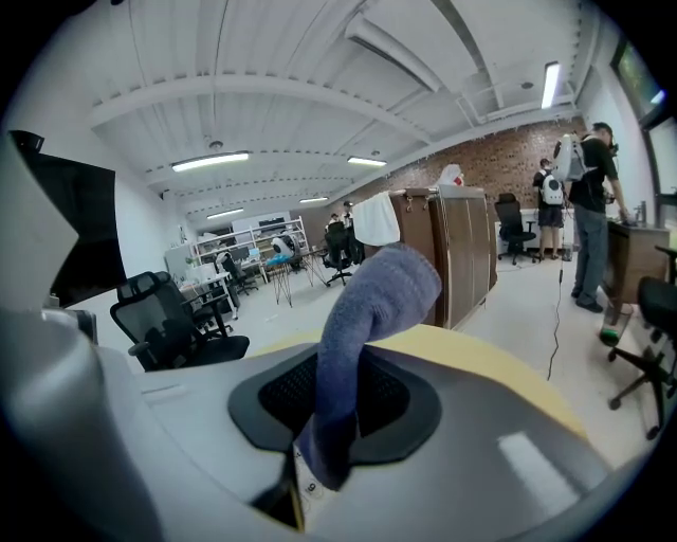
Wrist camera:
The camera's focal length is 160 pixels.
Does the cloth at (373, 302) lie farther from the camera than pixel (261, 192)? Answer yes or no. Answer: No.
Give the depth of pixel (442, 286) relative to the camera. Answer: 2.7 feet.
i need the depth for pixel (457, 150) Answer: 8.6 feet.
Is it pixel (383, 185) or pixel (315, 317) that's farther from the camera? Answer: Pixel (383, 185).
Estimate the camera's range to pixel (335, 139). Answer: 9.1 feet.
